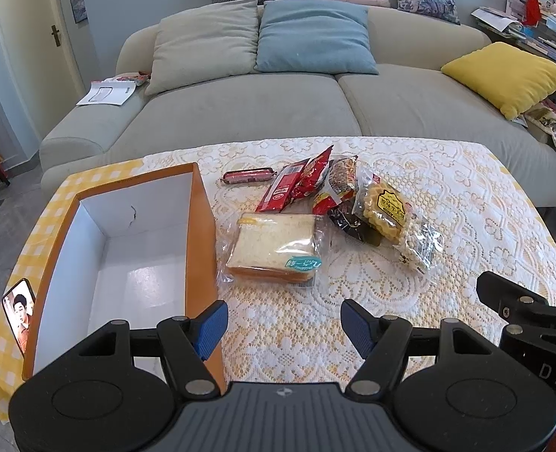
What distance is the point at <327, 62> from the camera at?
0.845 metres.
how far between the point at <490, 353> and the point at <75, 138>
0.983 metres.
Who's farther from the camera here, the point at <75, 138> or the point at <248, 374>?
The point at <75, 138>.
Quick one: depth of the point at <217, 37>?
0.871 metres.
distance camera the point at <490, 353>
0.061 metres.
